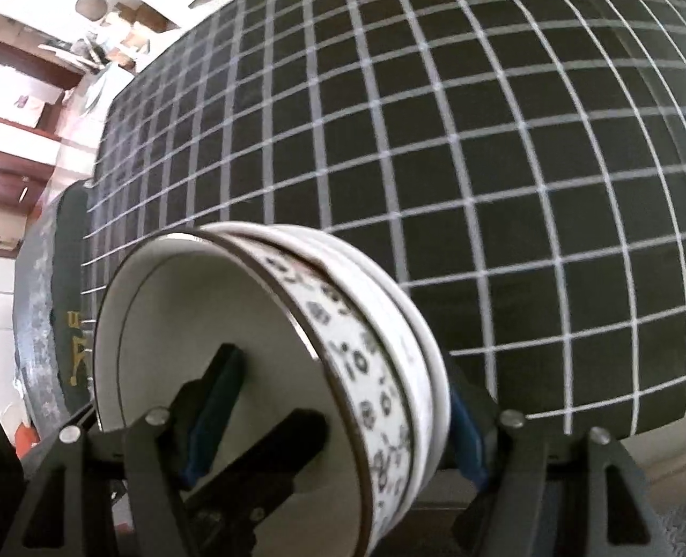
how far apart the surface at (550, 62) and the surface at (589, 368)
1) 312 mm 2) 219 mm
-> 2
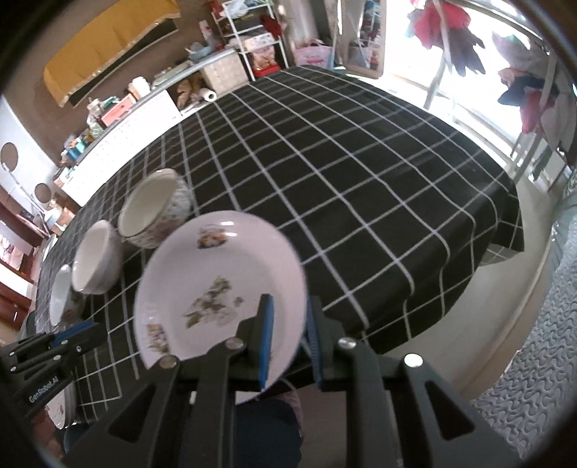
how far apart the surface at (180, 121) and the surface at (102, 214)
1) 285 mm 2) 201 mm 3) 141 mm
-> 1
